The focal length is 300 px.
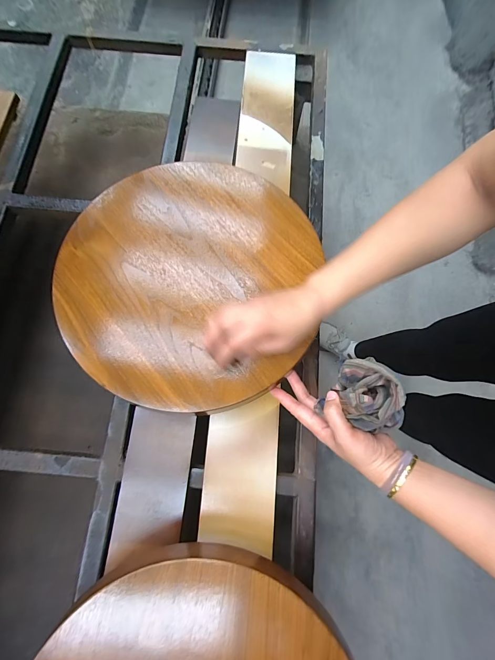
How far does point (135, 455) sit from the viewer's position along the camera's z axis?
1.546ft

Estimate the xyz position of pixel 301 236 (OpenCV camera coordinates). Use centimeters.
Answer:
(8.7, -15.1, 48.6)

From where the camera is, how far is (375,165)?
1429mm

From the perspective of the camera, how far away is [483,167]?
0.313 meters

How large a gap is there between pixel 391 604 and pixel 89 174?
1.687 metres

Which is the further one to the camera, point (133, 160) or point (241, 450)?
point (133, 160)

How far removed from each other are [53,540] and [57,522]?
3.7 centimetres

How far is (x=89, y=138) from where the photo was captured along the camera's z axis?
0.913 metres

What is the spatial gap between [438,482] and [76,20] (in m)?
2.436

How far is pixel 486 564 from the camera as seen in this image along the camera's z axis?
298 millimetres

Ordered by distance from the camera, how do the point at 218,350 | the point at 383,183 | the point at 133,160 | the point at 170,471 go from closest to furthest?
the point at 218,350 < the point at 170,471 < the point at 133,160 < the point at 383,183

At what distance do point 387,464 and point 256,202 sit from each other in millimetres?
423

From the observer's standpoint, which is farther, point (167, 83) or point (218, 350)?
point (167, 83)

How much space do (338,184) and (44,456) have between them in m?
1.468

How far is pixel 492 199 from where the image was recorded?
314 millimetres

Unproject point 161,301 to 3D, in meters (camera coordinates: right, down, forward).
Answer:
(-0.131, -0.044, 0.460)

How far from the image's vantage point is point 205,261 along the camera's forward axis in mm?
470

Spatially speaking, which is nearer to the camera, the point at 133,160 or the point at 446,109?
the point at 133,160

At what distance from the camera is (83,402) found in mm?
715

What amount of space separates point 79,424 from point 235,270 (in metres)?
0.536

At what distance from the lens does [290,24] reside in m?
1.472

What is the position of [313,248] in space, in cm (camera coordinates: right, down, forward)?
(10.5, -12.9, 47.8)

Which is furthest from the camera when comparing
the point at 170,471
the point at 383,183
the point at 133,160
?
the point at 383,183
